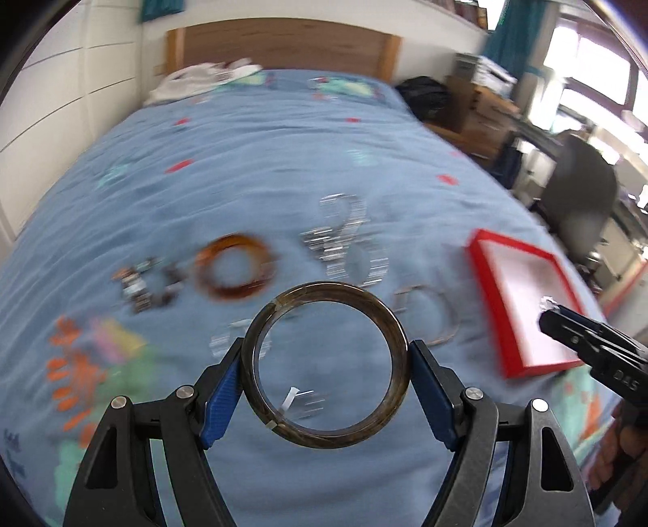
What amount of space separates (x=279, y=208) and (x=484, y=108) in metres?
1.731

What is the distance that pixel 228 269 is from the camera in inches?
9.46

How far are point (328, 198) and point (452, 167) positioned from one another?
0.445 metres

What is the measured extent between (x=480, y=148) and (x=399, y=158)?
4.914 ft

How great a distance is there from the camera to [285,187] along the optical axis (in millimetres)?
340

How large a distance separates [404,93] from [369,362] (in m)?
1.740

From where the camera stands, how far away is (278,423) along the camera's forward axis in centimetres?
8.2

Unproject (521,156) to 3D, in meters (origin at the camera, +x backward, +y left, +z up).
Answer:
(-1.225, -1.374, 0.853)

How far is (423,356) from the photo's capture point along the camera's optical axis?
0.092 meters

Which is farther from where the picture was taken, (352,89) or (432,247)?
(352,89)

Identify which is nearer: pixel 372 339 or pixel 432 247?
pixel 372 339

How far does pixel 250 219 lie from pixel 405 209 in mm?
226

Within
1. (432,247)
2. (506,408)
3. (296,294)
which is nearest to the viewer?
(506,408)

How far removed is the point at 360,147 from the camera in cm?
51.4

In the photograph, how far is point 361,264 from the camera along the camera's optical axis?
0.268 m

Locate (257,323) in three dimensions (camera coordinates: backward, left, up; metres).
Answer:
(-0.104, 0.031, -0.020)

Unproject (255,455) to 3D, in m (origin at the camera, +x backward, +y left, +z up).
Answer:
(-0.143, 0.053, -0.131)

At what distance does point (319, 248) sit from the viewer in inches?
10.83

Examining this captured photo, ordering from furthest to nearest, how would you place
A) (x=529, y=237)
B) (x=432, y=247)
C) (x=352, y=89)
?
1. (x=352, y=89)
2. (x=529, y=237)
3. (x=432, y=247)

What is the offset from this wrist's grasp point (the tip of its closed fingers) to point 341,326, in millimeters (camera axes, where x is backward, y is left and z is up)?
(-90, -12, -10)

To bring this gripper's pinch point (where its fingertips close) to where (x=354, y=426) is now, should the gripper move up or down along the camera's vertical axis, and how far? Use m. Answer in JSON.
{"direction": "down", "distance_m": 0.026}

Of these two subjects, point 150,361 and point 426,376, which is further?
point 150,361

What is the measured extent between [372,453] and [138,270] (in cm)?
28.7

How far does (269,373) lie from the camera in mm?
187

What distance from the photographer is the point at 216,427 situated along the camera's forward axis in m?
0.065

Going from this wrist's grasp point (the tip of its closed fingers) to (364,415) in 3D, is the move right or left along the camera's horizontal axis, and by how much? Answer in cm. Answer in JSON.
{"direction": "right", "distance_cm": 2.8}

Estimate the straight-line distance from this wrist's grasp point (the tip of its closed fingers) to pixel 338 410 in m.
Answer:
0.082
